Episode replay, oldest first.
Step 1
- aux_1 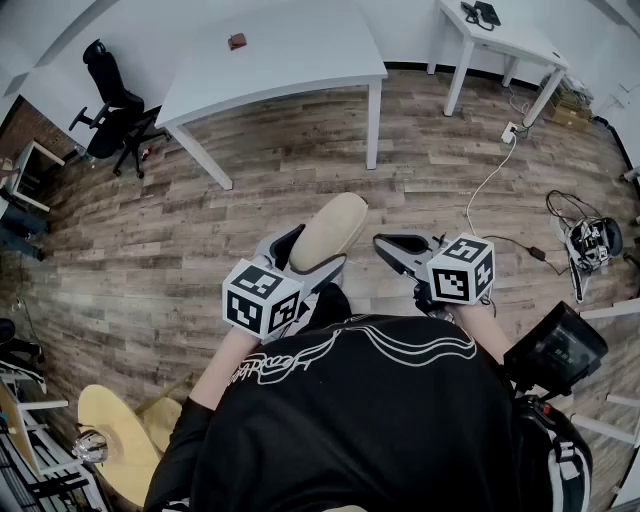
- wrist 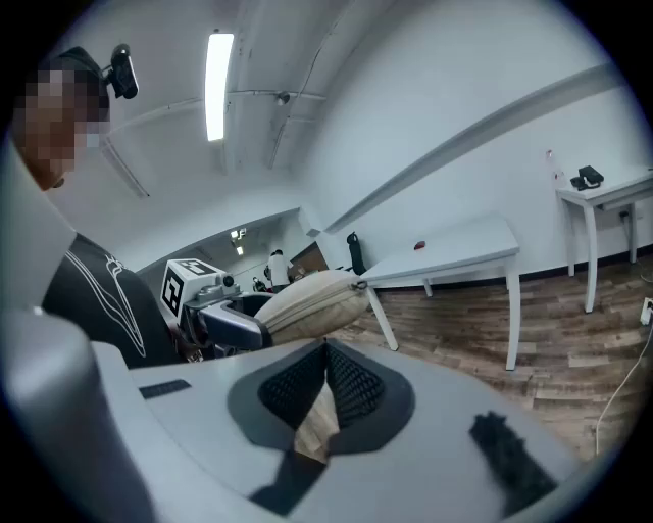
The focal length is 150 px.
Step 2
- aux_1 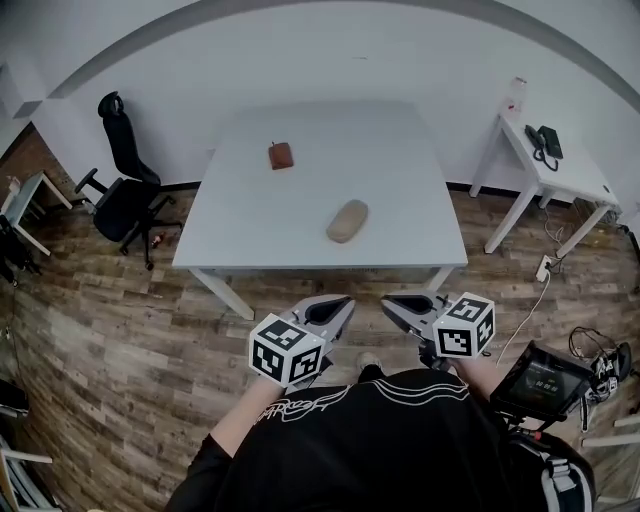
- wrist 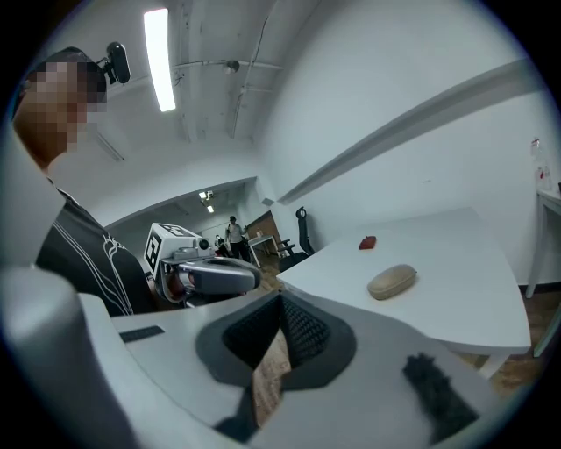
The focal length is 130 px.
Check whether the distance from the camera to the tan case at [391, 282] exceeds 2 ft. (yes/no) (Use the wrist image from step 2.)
No
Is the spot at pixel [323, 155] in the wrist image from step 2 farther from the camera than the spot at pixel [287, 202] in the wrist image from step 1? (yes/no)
No
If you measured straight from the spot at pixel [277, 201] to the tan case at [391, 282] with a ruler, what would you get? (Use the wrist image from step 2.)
6.7 ft
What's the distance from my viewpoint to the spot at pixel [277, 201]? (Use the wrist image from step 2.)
7.3 ft
